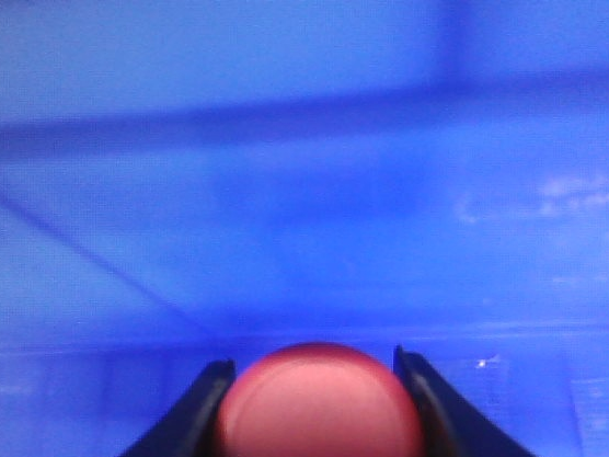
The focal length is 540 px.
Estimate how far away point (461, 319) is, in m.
0.16
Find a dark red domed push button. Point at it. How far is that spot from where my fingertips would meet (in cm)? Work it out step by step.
Where the fingertips would meet: at (318, 398), depth ≈ 11.7 cm
Dark red domed push button: at (319, 444), depth ≈ 9.0 cm
Ahead = object depth − fingertip depth = 9.0 − 11.7 = -2.7 cm
Right of the fingertips ≈ 0.0 cm
Down from the fingertips ≈ 0.0 cm
Straight-line distance = √(ahead² + right² + down²) = √((-2.7)² + 0.0² + 0.0²) = 2.7 cm
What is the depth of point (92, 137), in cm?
7.5
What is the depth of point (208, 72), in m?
0.06
